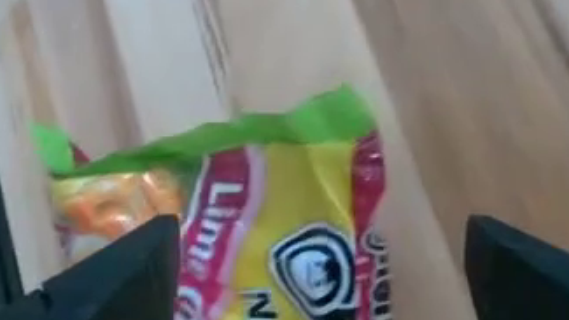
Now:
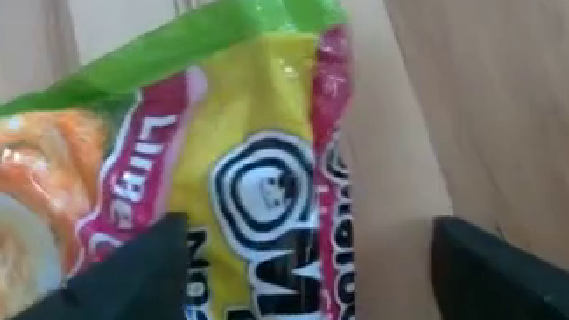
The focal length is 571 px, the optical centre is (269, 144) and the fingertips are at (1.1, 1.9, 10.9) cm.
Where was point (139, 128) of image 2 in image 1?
[208, 193]
